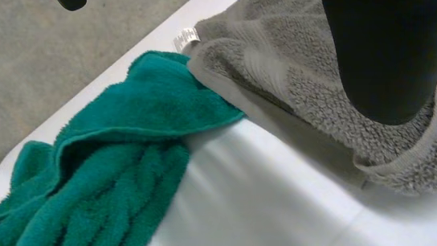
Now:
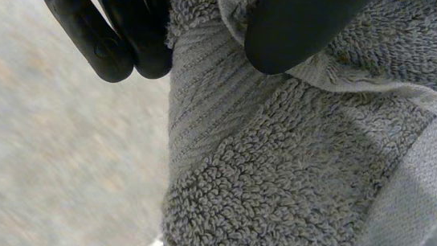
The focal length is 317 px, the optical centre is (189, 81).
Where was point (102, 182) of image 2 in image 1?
[34, 15]
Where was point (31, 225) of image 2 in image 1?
out of view
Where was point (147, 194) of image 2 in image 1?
[83, 36]
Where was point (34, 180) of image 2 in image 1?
out of view
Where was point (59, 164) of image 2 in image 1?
out of view
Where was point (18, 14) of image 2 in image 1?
out of view
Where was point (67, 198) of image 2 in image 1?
out of view
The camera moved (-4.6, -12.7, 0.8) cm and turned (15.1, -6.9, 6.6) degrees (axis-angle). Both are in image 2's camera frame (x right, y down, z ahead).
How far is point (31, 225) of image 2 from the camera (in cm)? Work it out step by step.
In image 1: out of view, so can't triangulate
Depth ≈ 55.2 cm
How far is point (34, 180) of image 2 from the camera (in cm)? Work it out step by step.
In image 1: out of view, so can't triangulate
Depth ≈ 55.6 cm
